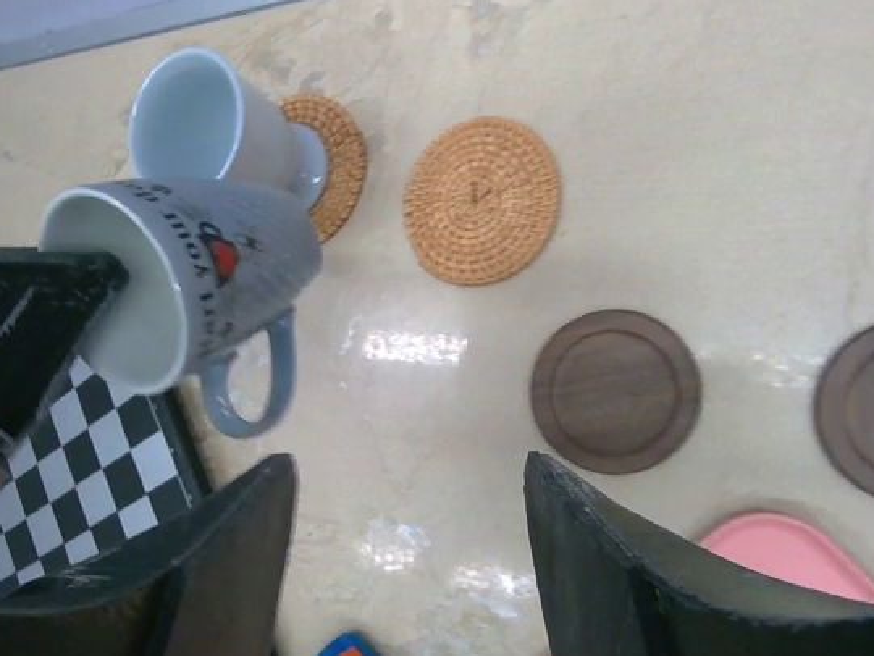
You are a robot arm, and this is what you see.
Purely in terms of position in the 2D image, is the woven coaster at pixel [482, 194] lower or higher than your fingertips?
Higher.
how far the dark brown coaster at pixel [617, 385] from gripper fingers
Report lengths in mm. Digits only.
226
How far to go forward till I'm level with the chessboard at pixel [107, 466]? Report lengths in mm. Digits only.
189
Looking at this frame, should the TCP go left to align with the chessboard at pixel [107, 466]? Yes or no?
Yes.
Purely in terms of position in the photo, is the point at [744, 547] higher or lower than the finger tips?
Lower.
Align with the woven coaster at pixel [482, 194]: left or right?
right
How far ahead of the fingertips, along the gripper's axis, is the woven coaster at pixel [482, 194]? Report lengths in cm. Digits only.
24.9
